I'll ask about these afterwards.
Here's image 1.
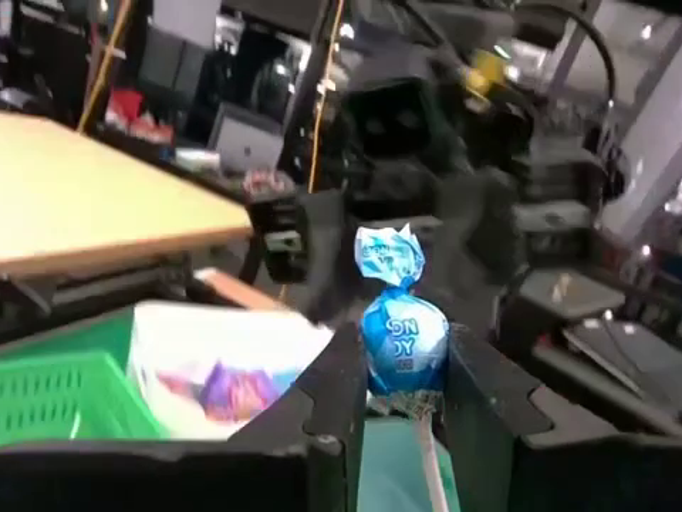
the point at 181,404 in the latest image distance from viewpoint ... 31 cm
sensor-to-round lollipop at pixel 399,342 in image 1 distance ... 9 cm
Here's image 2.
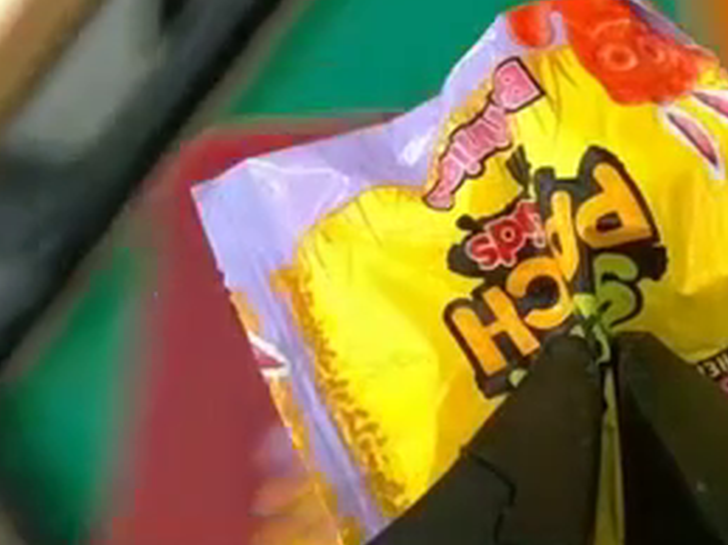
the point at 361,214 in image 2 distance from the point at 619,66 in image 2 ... 4 cm
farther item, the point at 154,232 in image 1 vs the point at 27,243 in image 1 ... the point at 154,232 in image 1
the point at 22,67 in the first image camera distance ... 208 cm
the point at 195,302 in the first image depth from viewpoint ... 62 cm
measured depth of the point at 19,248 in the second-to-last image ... 54 cm
